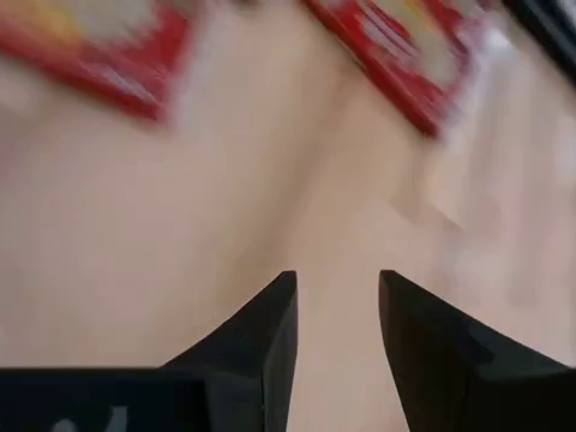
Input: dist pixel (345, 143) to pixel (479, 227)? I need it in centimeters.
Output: Taking depth into account, pixel (345, 143) and pixel (479, 227) are 14.6 cm apart.
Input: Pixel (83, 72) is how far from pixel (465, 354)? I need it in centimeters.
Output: The segment joining pixel (465, 354) and pixel (83, 72) has a length of 18.7 cm.
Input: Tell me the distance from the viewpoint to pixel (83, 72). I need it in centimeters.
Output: Pixel (83, 72) has a depth from the camera of 17.6 cm.
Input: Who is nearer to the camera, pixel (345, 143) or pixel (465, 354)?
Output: In the comparison between pixel (345, 143) and pixel (465, 354), the closer to the camera is pixel (465, 354).
